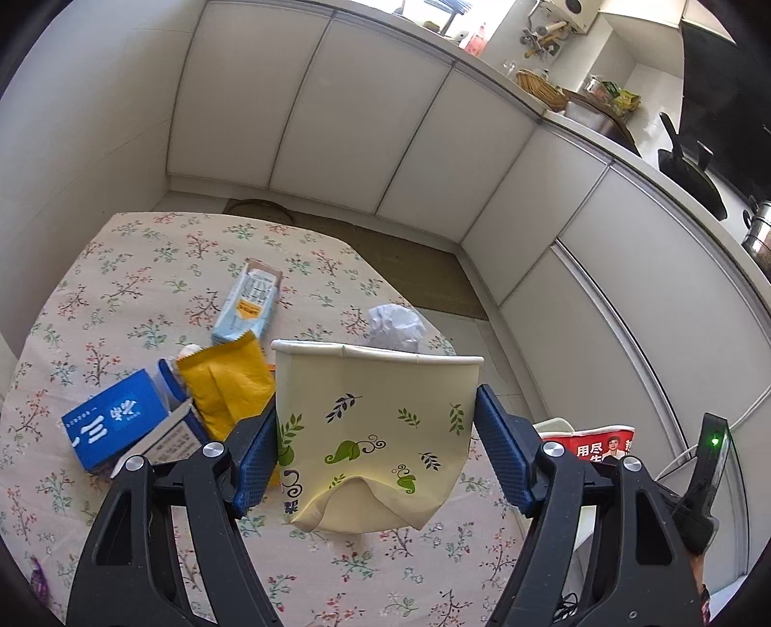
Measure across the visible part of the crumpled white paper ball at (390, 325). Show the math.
Physical size ≈ 7.0 cm
Endpoints: (369, 323), (426, 331)
Size in pixels = √((426 − 369)² + (331 − 323)²) = 58 px
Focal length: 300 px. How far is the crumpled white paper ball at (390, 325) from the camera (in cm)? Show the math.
Distance = focal length × physical size / size in pixels = 300 × 7.0 / 58 = 36.2 cm
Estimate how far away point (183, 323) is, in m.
0.279
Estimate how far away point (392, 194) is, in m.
0.999
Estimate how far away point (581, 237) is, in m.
0.685
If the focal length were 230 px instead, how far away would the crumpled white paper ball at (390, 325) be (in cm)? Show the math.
Distance = focal length × physical size / size in pixels = 230 × 7.0 / 58 = 27.8 cm
